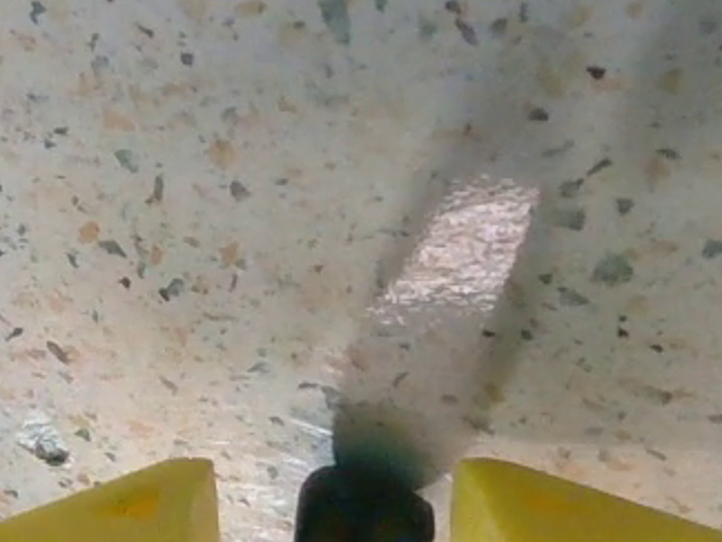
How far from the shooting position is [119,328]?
0.351ft

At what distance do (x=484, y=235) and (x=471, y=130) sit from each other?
0.038 feet

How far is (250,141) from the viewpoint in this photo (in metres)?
0.086

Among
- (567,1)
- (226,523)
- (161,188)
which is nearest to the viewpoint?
(567,1)

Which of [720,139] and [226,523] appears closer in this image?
[720,139]

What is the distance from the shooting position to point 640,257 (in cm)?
8.4

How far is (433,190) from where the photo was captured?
0.085 meters

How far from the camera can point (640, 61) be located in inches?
2.84

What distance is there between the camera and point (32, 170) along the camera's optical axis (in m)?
0.095

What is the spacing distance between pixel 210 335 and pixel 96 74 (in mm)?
34

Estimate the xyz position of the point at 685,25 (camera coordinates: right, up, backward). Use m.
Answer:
(0.026, 0.020, -0.070)

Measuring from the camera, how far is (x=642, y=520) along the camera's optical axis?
77 mm

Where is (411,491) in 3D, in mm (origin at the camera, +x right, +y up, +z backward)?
(6, -27, -111)

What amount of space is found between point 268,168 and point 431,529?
4.9 cm

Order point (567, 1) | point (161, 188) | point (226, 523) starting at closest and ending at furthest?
point (567, 1)
point (161, 188)
point (226, 523)

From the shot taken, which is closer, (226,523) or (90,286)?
(90,286)

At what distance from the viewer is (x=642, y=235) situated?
0.082m

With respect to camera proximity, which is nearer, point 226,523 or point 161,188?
point 161,188

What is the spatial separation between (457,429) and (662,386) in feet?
0.077

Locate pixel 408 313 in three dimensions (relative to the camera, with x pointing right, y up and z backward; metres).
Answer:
(0.005, -0.004, -0.094)

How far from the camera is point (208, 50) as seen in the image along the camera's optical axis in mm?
81

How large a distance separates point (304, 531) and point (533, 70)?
60 mm
